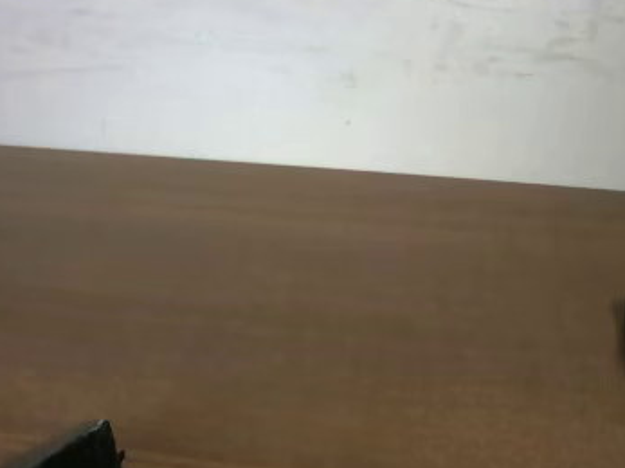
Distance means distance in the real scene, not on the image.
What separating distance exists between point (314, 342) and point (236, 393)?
0.207 feet

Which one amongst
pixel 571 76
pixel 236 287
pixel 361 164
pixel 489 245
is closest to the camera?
pixel 236 287

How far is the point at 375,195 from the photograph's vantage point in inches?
23.21

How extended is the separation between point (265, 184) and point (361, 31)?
0.180 metres

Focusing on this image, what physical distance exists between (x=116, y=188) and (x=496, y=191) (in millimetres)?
383

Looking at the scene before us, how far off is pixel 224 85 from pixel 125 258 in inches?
8.97

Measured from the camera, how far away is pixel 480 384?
349 mm

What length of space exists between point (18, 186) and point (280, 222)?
26.9 centimetres

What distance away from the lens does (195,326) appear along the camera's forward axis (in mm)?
410

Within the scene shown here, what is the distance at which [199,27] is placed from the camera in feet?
1.975

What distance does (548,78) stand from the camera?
0.558 m

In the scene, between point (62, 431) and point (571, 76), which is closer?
point (62, 431)

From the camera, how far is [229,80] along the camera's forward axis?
0.621 m

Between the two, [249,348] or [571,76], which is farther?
[571,76]

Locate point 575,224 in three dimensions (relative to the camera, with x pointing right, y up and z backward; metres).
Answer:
(0.251, 0.010, -0.529)

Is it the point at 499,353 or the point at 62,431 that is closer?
the point at 62,431

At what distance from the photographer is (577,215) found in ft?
1.786

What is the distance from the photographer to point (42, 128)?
68.8 cm

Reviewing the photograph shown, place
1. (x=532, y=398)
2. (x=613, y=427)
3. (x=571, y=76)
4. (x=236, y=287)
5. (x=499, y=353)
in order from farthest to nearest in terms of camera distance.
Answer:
(x=571, y=76), (x=236, y=287), (x=499, y=353), (x=532, y=398), (x=613, y=427)

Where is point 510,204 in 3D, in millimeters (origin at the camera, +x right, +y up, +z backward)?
(199, 30, -566)

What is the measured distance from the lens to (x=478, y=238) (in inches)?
20.01

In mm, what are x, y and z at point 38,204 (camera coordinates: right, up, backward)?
(-250, 27, -577)

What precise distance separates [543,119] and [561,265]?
0.608ft
